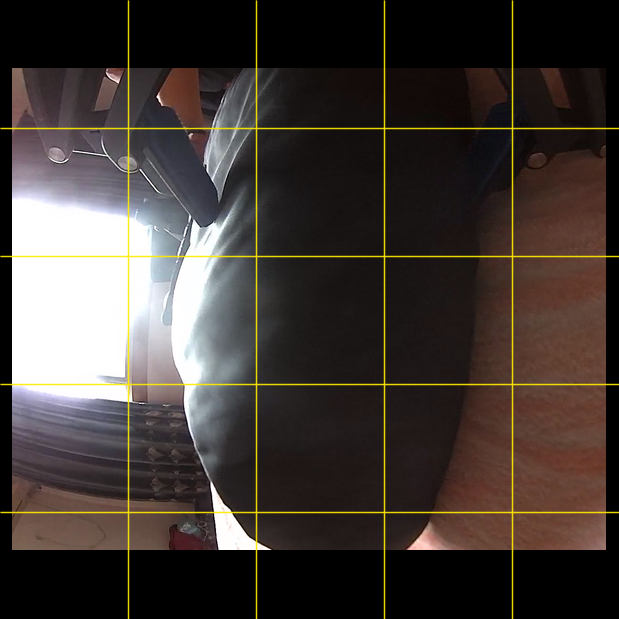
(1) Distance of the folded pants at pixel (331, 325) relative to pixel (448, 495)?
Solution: Approx. 3.2 inches.
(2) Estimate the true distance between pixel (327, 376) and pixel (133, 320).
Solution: Approx. 95.8 inches.
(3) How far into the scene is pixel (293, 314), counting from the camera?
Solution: Approx. 3.0 inches.
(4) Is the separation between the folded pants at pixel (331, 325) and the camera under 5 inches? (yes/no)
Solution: Yes.
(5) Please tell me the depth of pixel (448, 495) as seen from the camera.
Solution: Approx. 3.3 inches.
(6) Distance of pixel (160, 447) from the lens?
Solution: Approx. 79.6 inches.
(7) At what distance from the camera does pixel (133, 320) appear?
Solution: Approx. 80.6 inches.
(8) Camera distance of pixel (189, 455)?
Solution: Approx. 83.6 inches.
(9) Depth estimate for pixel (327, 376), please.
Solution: Approx. 2.9 inches.
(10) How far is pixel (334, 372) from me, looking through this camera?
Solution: Approx. 2.9 inches.
